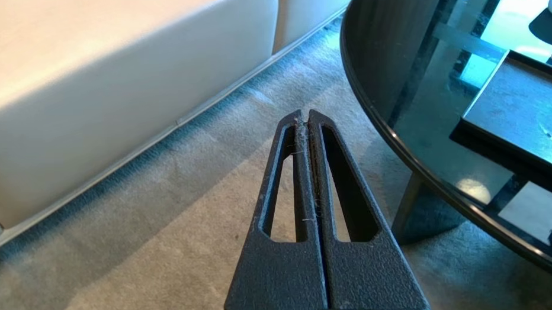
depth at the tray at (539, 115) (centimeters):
57
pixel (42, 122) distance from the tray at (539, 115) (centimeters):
76
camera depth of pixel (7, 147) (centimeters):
60
